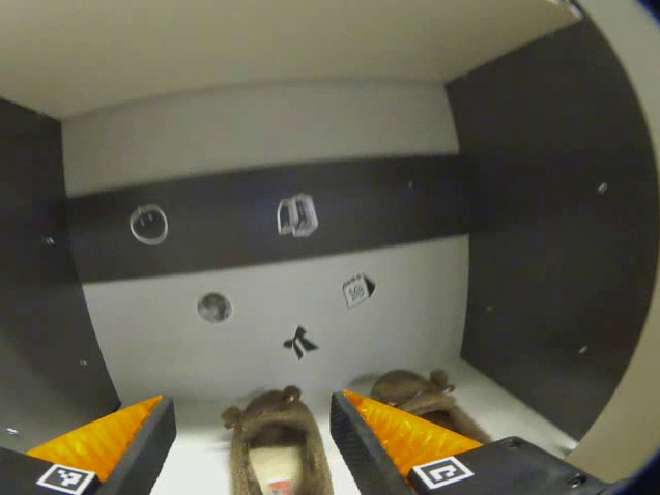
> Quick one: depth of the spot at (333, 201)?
14.6 in or so.
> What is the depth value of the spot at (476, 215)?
The spot at (476, 215) sits about 15.7 in away.
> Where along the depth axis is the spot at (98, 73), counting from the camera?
Close to 8.0 in.
